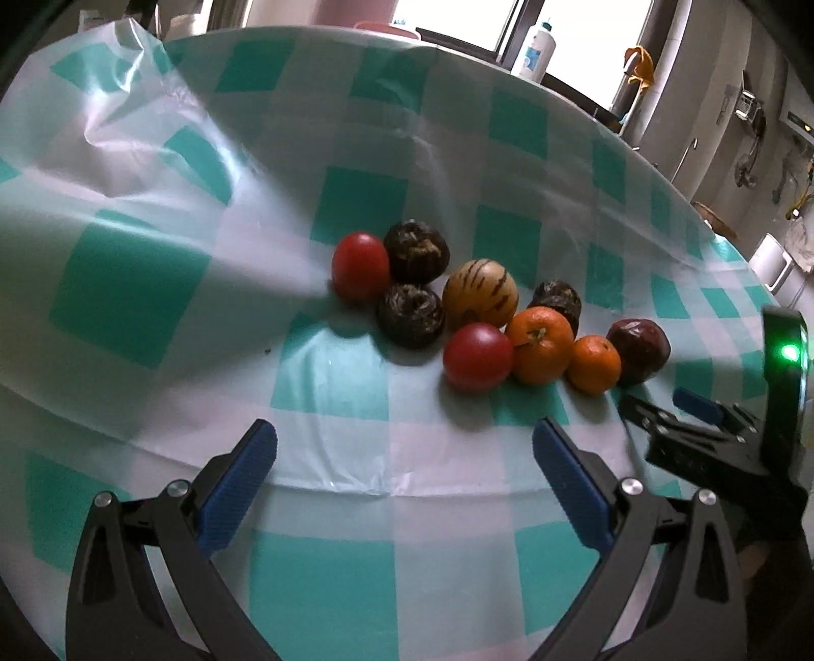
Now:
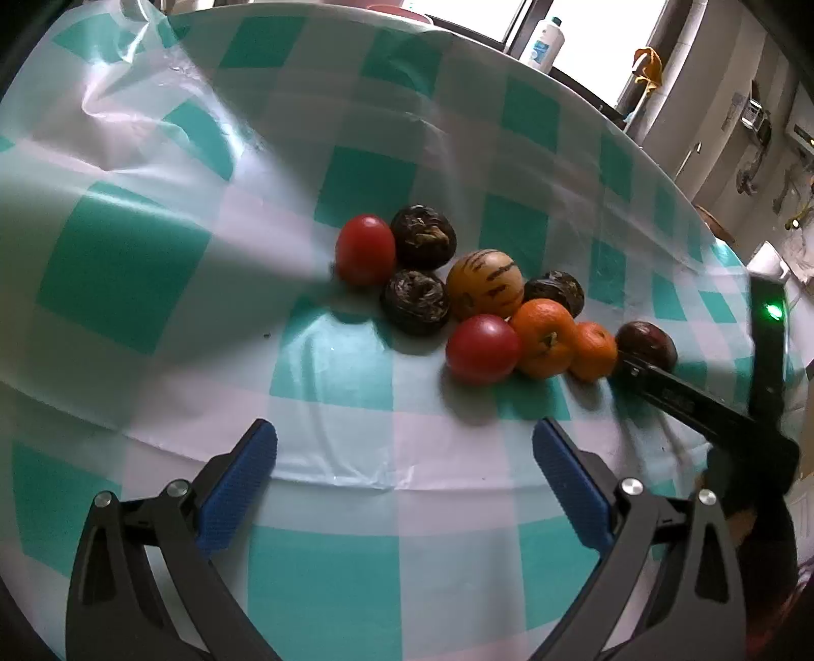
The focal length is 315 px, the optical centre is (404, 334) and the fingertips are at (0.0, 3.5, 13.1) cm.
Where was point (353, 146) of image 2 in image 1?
[346, 165]
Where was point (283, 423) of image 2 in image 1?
[283, 433]
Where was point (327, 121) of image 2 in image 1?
[320, 142]
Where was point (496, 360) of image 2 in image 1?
[490, 366]
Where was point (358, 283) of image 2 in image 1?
[354, 298]
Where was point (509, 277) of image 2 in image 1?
[502, 286]
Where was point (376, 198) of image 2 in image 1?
[370, 215]
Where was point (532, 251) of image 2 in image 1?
[526, 259]
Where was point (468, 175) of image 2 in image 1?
[459, 188]
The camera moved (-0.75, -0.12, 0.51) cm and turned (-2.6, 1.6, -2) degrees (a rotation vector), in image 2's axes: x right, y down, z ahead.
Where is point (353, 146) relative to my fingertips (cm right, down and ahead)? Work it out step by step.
Same point in image 1: (346, 165)
Lens distortion: noticeable, but triangulation still works here
With the camera's turn undone = (346, 165) rotated by (2.6, -1.6, 2) degrees = (342, 143)
Disparity in x = 342 - 353 = -11 px
Pixels from centre = 342 - 404 = -62 px
Depth = (focal length × move right - pixels from centre × move ahead) / disparity = (315 × (-0.75) - (-62) × 0.51) / (-11) = (-236.25 - (-31.62)) / (-11) = -204.63 / (-11) = 18.6 cm
Right of the camera ≈ -3.5 cm
Down from the camera ≈ -13.0 cm
Offset = (right, down, depth) - fingertips = (-3.5, -13.0, 18.6) - (0.0, 3.5, 13.1) = (-3.5, -16.5, 5.5) cm
Between the fingers? no
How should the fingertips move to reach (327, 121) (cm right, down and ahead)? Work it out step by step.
Same point in image 1: (320, 142)
Lens distortion: noticeable, but triangulation still works here
With the camera's turn undone = (320, 142) rotated by (2.6, -1.6, 2) degrees = (315, 117)
Disparity in x = 315 - 327 = -12 px
Pixels from centre = 315 - 404 = -89 px
Depth = (focal length × move right - pixels from centre × move ahead) / disparity = (315 × (-0.75) - (-89) × 0.51) / (-12) = (-236.25 - (-45.39)) / (-12) = -190.86 / (-12) = 15.9 cm
Right of the camera ≈ -4.8 cm
Down from the camera ≈ -13.3 cm
Offset = (right, down, depth) - fingertips = (-4.8, -13.3, 15.9) - (0.0, 3.5, 13.1) = (-4.8, -16.8, 2.8) cm
Between the fingers? no
